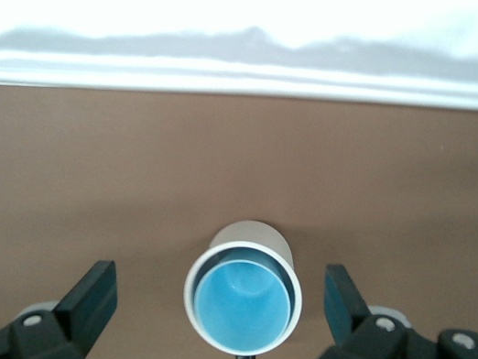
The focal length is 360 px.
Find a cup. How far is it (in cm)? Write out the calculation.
Location: (227, 316)
Opposite edges: (185, 304), (296, 275)
Size in pixels = sqrt((296 - 185)**2 + (304 - 275)**2) = 115 px
Physical size ~ 8.9 cm
Distance from the camera = focal length * physical size / size in pixels = 360 * 8.9 / 115 = 27.9 cm
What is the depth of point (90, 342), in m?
0.127
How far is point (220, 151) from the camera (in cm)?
34.9
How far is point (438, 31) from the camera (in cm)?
32.0
